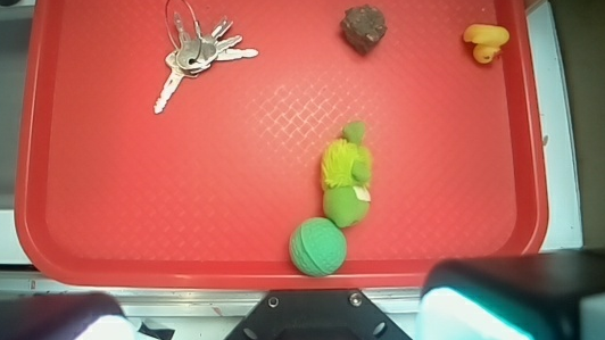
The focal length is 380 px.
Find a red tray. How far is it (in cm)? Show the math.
Location: (189, 196)
Endpoints: (25, 104), (536, 104)
Size in the image = 536 − 25 = 511 px
Actual size ≈ 39.8 cm
Distance = focal length × actual size / size in the image = 380 × 39.8 / 511 = 29.6 cm
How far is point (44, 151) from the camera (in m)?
0.288
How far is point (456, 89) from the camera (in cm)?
30.0
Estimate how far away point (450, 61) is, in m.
0.304
